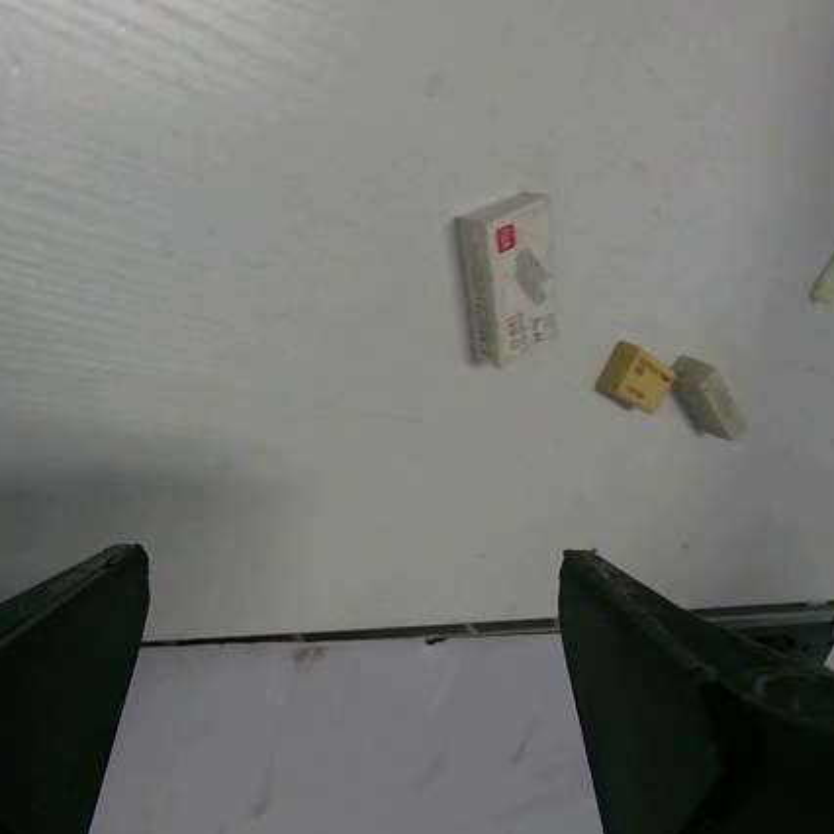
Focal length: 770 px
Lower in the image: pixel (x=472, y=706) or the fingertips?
Pixel (x=472, y=706) is lower in the image.
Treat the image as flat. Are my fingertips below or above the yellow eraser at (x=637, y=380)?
In the image, the fingertips are below the yellow eraser at (x=637, y=380).
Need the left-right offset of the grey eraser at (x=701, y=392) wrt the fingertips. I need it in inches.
The lateral shift required before the jaws line up with the grey eraser at (x=701, y=392) is 6.1in to the right.
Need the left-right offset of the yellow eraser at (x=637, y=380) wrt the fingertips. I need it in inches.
The lateral shift required before the jaws line up with the yellow eraser at (x=637, y=380) is 4.6in to the right.
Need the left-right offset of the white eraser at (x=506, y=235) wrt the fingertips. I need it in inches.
The lateral shift required before the jaws line up with the white eraser at (x=506, y=235) is 1.9in to the right.
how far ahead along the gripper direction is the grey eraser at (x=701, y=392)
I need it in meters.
Counting only the direction the gripper points, the grey eraser at (x=701, y=392) is ahead of the jaw tips by 0.174m.
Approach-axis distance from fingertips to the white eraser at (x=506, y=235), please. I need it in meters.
The fingertips would draw level with the white eraser at (x=506, y=235) after a forward move of 0.147m.
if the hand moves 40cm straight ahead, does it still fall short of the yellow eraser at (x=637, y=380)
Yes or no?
No.
